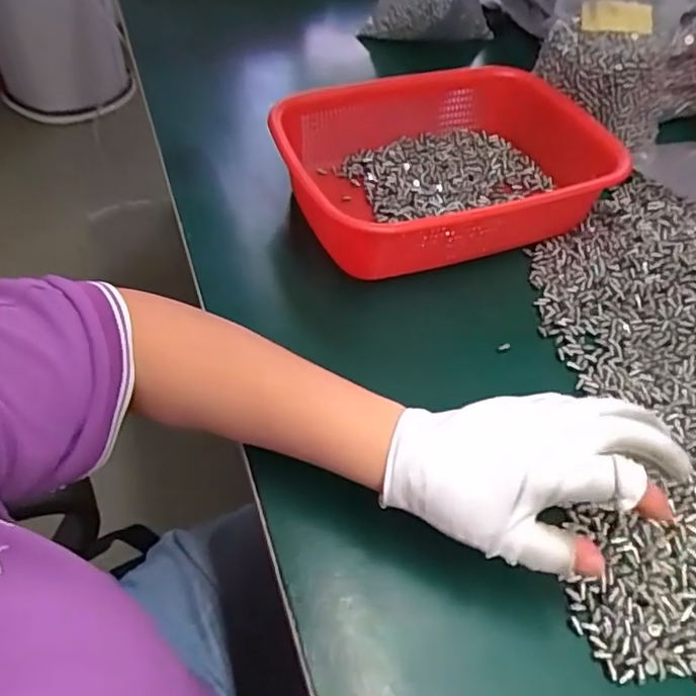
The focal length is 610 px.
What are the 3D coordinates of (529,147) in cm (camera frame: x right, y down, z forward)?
(18.9, -20.9, 63.6)

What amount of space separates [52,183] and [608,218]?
5.445ft

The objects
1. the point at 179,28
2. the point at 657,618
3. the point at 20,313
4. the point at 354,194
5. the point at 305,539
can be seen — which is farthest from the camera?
the point at 179,28

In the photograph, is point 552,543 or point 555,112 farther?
point 555,112

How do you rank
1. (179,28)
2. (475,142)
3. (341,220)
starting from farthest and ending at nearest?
(179,28) → (475,142) → (341,220)

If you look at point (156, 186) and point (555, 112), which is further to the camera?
point (156, 186)

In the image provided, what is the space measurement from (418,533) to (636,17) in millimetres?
530

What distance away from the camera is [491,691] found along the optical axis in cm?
35.5

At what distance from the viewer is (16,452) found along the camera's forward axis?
28.4 cm

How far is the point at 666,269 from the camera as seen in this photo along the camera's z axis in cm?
50.0

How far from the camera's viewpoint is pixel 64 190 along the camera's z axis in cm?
172.2

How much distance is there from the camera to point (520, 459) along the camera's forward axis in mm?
309

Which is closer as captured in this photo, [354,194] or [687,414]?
[687,414]

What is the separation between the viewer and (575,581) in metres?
0.354

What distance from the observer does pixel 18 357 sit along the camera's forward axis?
289 mm

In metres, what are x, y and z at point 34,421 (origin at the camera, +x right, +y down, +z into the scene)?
(-0.147, 0.034, 0.286)

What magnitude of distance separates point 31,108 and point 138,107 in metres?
0.419

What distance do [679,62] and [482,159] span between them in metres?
0.248

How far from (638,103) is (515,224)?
22.9 centimetres

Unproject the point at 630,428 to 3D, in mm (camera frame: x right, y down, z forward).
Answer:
(149, 42, 323)

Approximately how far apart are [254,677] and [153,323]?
0.338 m

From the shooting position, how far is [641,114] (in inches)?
23.52

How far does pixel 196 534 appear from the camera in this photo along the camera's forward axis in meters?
0.573
